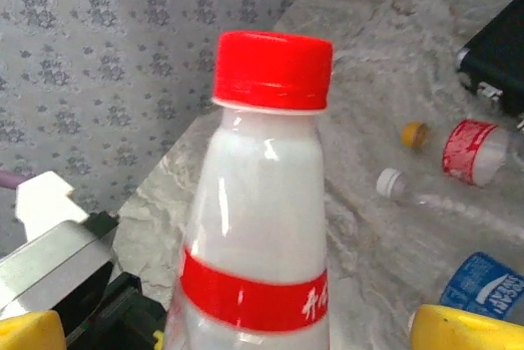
**The black box at x=513, y=47 should sit in the middle of the final image. Adding canvas is not allowed, only trimming: which side, right or left?**
left

**If the camera faces along -z, as in OpenGL, which would have the smaller z coordinate, the bottle at x=257, y=249 or the blue label at x=484, y=284?**
the blue label

**Would pulling the blue label at x=484, y=284 to the right bring it closer to the centre of the photo?**
no

**Exchanging the bottle at x=257, y=249 with the blue label at x=484, y=284, does the blue label at x=484, y=284 travel toward the image's left or right side?**
left

**Would it be accurate to say the blue label at x=484, y=284 is farther from the camera than the bottle at x=257, y=249?**
yes

